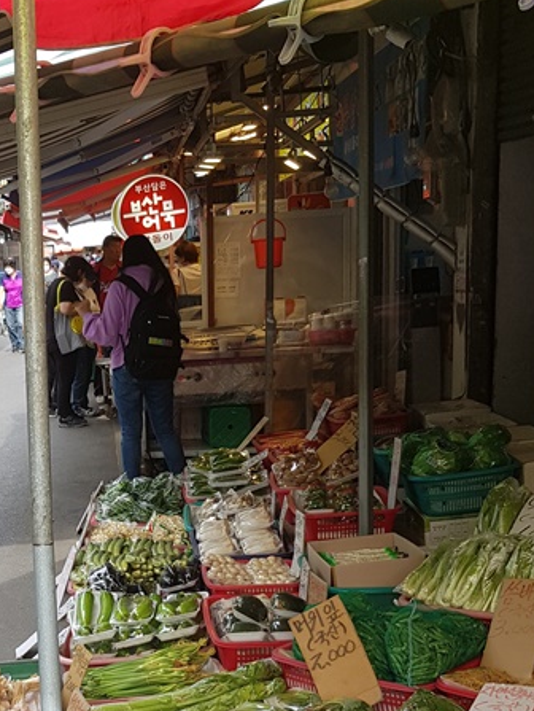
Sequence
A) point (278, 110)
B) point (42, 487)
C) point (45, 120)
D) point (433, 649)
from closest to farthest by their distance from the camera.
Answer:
point (42, 487) → point (433, 649) → point (45, 120) → point (278, 110)

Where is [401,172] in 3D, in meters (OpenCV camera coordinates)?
(1.07, -1.46, 8.46)

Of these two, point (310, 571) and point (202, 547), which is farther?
point (202, 547)

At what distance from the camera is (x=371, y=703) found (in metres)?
3.98

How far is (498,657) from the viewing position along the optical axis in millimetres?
4094

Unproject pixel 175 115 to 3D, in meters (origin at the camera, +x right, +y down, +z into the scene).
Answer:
(-0.96, -2.47, 10.71)

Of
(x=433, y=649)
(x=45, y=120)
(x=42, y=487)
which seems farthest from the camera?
(x=45, y=120)

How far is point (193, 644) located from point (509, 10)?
532cm

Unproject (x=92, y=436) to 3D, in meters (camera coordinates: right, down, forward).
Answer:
(-2.30, 1.07, 13.16)

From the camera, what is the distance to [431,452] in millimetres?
5661

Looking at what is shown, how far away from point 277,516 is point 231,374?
3.30 metres

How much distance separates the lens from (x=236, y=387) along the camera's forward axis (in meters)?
9.91

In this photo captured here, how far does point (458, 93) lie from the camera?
7849mm

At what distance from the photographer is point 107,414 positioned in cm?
1489

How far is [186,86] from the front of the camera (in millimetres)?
7503

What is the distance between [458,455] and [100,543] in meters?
2.37

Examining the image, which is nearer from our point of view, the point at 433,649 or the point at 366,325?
the point at 433,649

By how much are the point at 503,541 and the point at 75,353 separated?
10267 millimetres

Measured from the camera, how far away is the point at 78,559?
6191 millimetres

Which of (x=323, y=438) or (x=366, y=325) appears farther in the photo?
(x=323, y=438)

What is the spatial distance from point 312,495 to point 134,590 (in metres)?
1.27

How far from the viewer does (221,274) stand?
12167 millimetres

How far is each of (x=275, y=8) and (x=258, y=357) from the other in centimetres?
658
